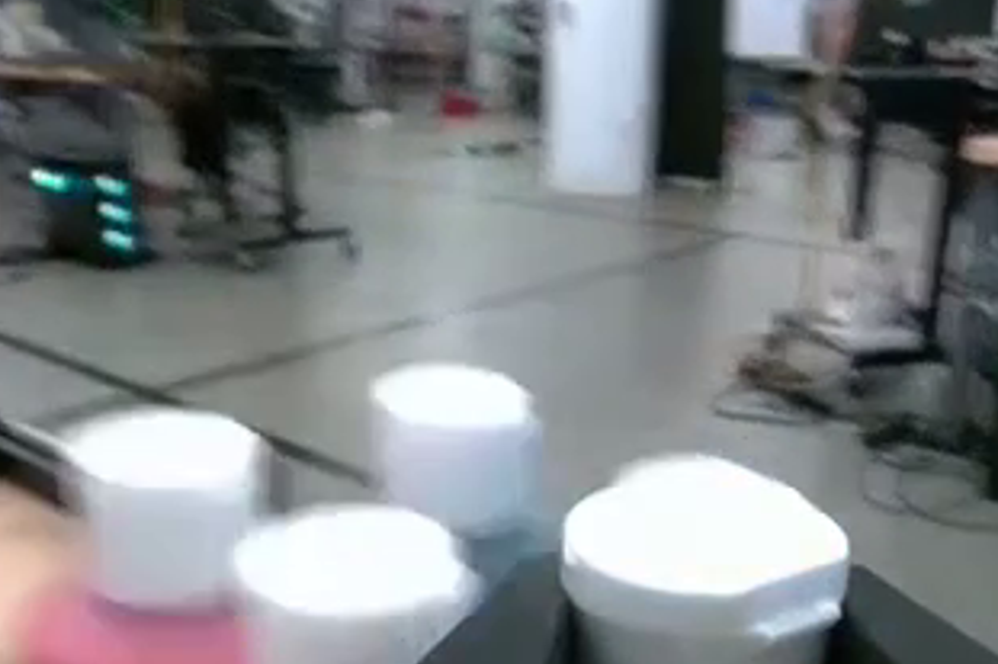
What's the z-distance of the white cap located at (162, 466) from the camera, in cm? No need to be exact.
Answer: 15 centimeters
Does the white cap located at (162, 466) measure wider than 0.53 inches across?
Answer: Yes
